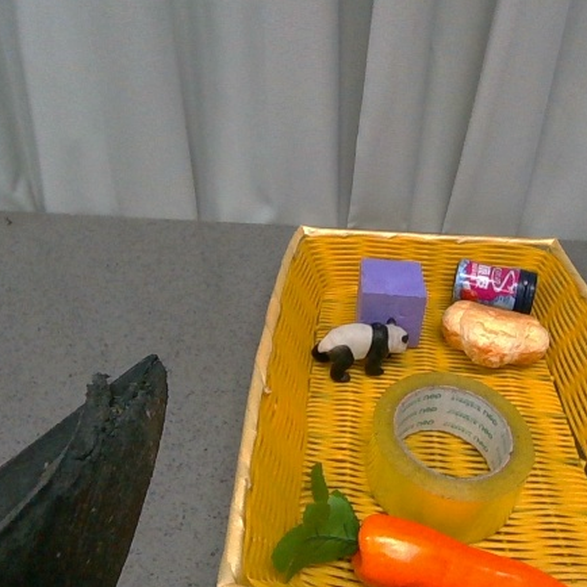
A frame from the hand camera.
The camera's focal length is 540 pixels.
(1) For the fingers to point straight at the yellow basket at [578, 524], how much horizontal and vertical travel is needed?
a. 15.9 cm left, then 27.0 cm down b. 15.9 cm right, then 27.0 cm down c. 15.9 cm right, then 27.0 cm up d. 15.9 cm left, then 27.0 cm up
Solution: b
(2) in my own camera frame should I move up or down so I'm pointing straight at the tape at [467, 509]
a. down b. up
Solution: a
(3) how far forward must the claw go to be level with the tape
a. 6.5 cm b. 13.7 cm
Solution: b
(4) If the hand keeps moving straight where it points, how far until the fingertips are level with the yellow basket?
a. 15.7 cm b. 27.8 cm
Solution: a
